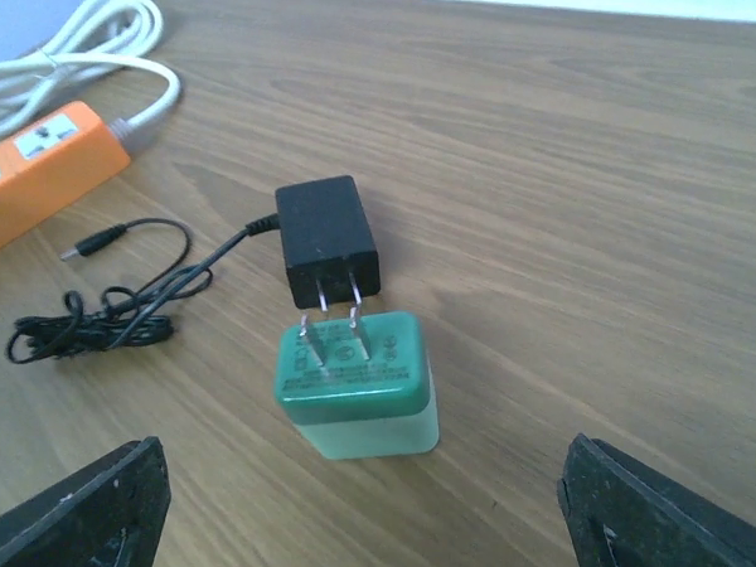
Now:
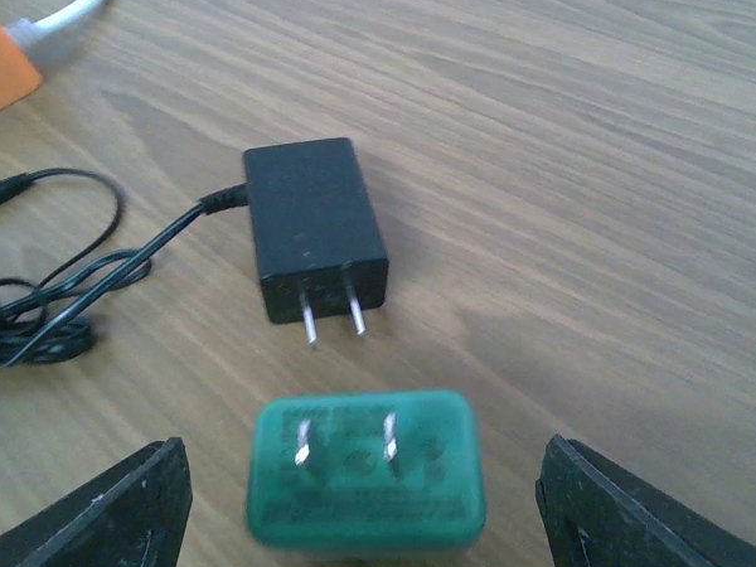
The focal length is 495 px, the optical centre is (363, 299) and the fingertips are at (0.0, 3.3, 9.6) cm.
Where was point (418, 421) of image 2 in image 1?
[381, 328]
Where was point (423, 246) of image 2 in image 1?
[410, 250]
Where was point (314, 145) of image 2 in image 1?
[325, 182]
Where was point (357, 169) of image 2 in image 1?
[356, 195]
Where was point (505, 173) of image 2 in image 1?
[473, 194]
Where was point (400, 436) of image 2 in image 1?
[368, 336]
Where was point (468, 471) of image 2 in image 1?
[411, 352]
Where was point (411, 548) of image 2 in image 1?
[376, 402]
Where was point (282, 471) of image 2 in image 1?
[296, 362]
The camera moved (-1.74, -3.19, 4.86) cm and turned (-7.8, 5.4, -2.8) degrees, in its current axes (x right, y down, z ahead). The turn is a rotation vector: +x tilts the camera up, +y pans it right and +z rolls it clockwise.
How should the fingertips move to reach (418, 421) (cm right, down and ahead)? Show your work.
In image 1: (381, 328)
Lens distortion: small
With the camera's turn undone = (381, 328) rotated by (7.8, -5.4, 2.8) degrees = (334, 260)
Parallax in y = 260 − 421 = -161 px
Pixels from centre = 260 − 299 = -39 px
Depth = (focal length × move down − pixels from centre × move ahead) / parallax = (495 × (-3.19) − (-39) × 4.86) / (-161) = (-1579.05 − (-189.54)) / (-161) = -1389.51 / (-161) = 8.6 cm
Right of the camera = (x − centre x) × depth / focal length = (418 − 363) × 8.6 / 495 = 1.0 cm
Down from the camera = (y − centre y) × depth / focal length = (421 − 299) × 8.6 / 495 = 2.1 cm
Offset = (right, down, depth) − fingertips = (1.0, 2.1, 8.6) − (0.0, 3.3, 9.6) = (1.0, -1.2, -1.0) cm
Is that point where the fingertips would close? maybe
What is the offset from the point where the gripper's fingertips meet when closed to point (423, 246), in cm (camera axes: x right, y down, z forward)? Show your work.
In image 1: (410, 250)
Lens distortion: small
With the camera's turn undone = (410, 250) rotated by (7.8, -5.4, 2.8) degrees = (368, 182)
Parallax in y = 182 − 246 = -64 px
Pixels from centre = 182 − 299 = -117 px
Depth = (focal length × move down − pixels from centre × move ahead) / parallax = (495 × (-3.19) − (-117) × 4.86) / (-64) = (-1579.05 − (-568.62)) / (-64) = -1010.43 / (-64) = 15.8 cm
Right of the camera = (x − centre x) × depth / focal length = (423 − 363) × 15.8 / 495 = 1.9 cm
Down from the camera = (y − centre y) × depth / focal length = (246 − 299) × 15.8 / 495 = -1.7 cm
Offset = (right, down, depth) − fingertips = (1.9, -1.7, 15.8) − (0.0, 3.3, 9.6) = (1.9, -5.0, 6.2) cm
Is that point where the fingertips would close? no
